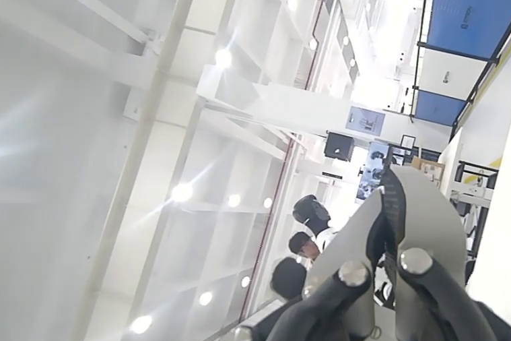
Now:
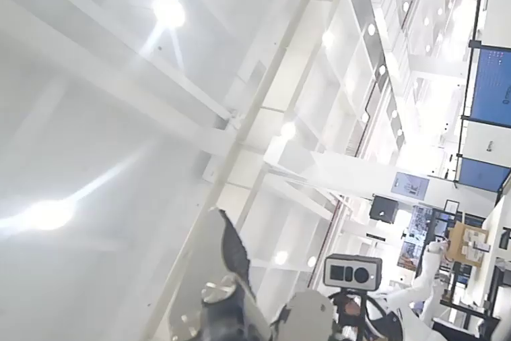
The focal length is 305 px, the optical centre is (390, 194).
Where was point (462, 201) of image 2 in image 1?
[418, 136]
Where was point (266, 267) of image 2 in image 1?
[218, 211]
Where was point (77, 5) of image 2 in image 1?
out of view
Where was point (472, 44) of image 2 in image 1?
out of view
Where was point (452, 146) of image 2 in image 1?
[408, 78]
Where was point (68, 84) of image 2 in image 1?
out of view
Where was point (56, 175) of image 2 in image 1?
out of view
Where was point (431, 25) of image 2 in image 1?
out of view
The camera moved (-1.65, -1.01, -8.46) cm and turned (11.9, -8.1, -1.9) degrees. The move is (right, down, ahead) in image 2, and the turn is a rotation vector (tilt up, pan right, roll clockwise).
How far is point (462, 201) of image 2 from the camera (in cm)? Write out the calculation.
Match in image 1: (418, 136)
Lens distortion: small
With the camera's turn undone = (418, 136) rotated by (-11.9, 8.1, 1.9) degrees = (462, 201)
Disparity in x = 462 - 462 = 0 px, too small to triangulate
Estimated depth: about 600.1 cm
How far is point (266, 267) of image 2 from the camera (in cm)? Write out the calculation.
Match in image 1: (218, 211)
Lens distortion: small
With the camera's turn undone = (218, 211) rotated by (-11.9, 8.1, 1.9) degrees = (265, 268)
Disparity in x = 265 - 266 = -1 px, too small to triangulate
Estimated depth: about 752.4 cm
